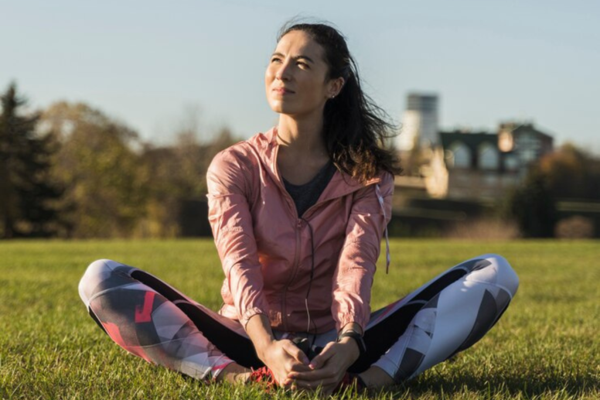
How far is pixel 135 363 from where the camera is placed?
12.6 ft

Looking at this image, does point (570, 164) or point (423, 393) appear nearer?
point (423, 393)

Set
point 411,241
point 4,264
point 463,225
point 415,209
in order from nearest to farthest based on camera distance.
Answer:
point 4,264
point 411,241
point 463,225
point 415,209

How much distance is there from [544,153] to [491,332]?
56444mm

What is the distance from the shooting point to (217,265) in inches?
520

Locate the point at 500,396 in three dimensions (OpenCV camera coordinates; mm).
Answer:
(746, 734, 3158)

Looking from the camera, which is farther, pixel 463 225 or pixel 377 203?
pixel 463 225

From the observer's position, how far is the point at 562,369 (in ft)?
12.6

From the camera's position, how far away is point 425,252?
60.1ft

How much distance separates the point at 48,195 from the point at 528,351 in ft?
137

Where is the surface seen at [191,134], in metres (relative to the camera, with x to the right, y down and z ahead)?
(-6.83, -4.11, 53.50)

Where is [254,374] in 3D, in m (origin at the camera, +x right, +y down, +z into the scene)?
(-0.18, 0.67, 3.24)

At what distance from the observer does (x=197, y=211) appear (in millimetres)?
38969

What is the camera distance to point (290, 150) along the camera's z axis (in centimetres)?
374

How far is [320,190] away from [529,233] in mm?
34182

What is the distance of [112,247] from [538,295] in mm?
11911

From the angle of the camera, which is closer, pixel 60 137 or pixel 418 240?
pixel 418 240

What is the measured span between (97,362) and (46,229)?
4308cm

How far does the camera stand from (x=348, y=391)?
3.13 metres

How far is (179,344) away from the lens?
11.5 ft

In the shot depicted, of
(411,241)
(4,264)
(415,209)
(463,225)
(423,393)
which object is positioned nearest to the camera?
(423,393)

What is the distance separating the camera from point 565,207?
4444 cm

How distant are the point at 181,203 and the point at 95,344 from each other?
36.1 m
